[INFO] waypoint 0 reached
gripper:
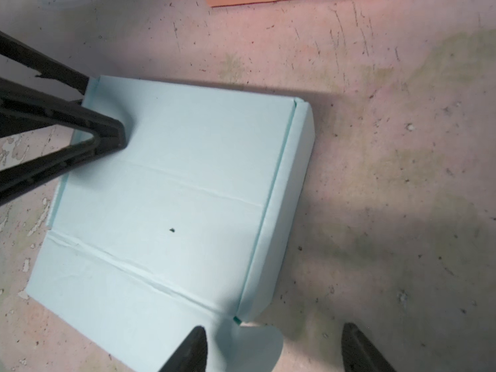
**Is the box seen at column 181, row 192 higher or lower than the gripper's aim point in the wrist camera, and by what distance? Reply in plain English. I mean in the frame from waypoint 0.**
Jog 4.0 cm up.

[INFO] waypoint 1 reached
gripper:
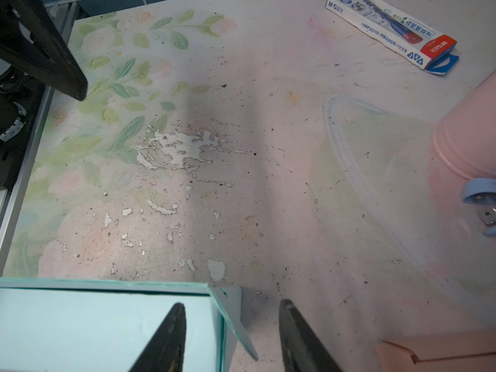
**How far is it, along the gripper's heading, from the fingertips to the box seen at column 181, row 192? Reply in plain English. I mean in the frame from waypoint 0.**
Around 4.9 cm to go.

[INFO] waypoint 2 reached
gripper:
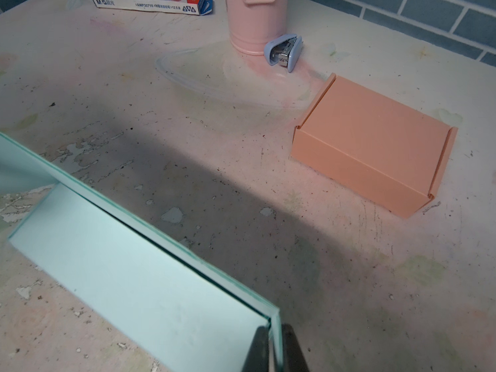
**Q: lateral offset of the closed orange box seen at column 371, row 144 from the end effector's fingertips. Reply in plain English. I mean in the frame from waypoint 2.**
For the closed orange box seen at column 371, row 144: 10.9 cm right.

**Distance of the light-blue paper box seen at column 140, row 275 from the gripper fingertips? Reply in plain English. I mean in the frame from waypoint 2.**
Around 7.1 cm, I'd say.

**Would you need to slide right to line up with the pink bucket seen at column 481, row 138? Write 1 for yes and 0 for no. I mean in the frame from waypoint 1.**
1

